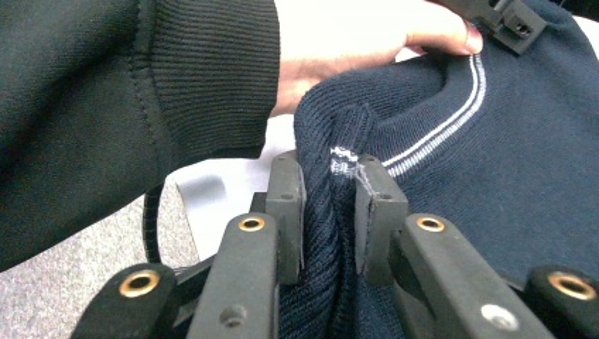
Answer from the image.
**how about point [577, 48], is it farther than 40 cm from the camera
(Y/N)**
N

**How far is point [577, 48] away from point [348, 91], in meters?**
approx. 0.224 m

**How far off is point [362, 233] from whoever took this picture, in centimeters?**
approx. 8.8 cm

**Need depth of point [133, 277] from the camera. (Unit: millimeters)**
approx. 60 mm

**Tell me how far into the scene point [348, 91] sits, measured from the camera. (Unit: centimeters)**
approx. 14.0 cm

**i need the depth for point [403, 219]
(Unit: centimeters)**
approx. 8.0 cm

